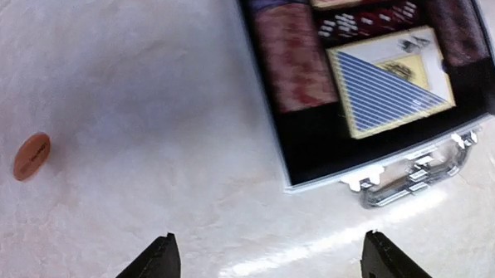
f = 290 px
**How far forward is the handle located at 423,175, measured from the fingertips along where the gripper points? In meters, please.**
0.094m.

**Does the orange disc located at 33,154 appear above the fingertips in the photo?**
Yes.

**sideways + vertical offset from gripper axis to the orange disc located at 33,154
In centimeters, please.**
Left 19.8cm, down 3.5cm.

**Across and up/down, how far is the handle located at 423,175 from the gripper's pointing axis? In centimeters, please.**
Right 12.1cm, down 5.0cm.

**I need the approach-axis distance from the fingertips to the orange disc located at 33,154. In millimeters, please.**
94mm.

